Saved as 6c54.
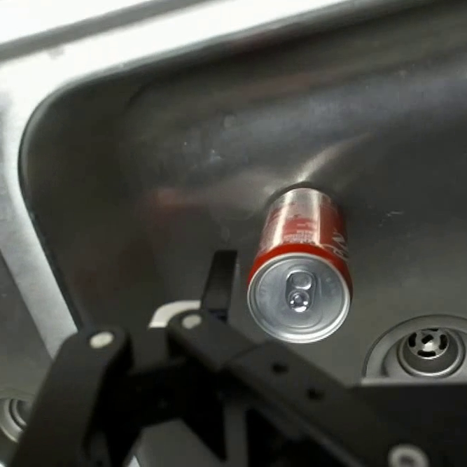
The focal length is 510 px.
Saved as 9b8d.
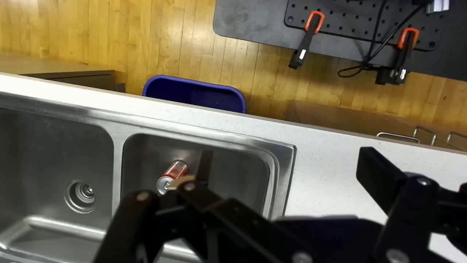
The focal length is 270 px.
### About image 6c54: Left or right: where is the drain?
Right

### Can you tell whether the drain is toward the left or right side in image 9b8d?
Left

